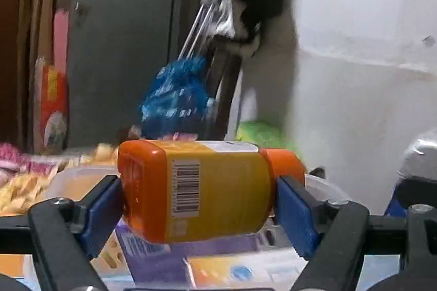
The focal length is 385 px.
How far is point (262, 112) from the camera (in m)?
1.569
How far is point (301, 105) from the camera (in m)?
1.326
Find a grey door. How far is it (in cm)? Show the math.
Location: (115, 8)
Edges: (70, 10), (171, 14)
Size in pixels = √((171 - 70)² + (14 - 10)²) = 101 px
Real size ≈ 72.7 cm
Distance = focal length · real size / size in pixels = 385 · 72.7 / 101 = 277.1 cm
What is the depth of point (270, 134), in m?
1.385
